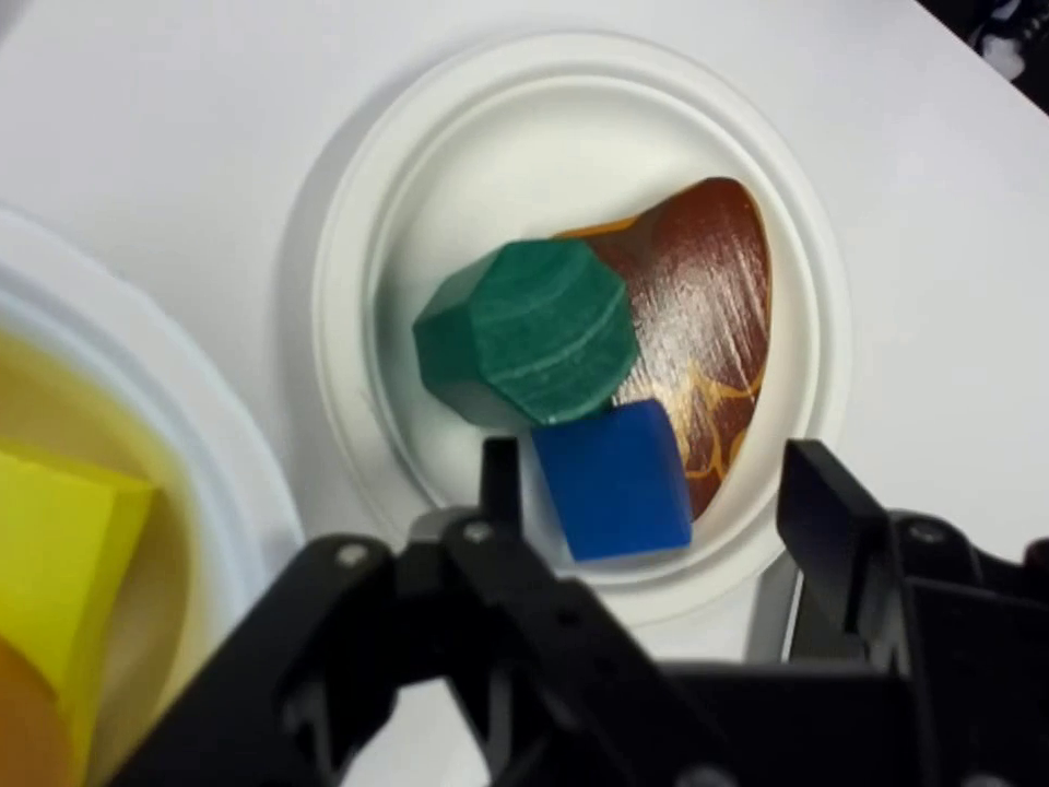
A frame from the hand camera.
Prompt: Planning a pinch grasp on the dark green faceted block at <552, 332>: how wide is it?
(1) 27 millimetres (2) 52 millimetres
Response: 2

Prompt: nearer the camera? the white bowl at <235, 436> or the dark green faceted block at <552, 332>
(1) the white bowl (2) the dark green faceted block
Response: 1

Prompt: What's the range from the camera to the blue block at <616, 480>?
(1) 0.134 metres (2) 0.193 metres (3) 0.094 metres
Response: 2

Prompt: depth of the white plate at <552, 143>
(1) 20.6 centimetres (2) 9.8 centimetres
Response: 1

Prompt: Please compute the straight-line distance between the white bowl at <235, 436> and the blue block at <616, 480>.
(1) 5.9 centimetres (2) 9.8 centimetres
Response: 2

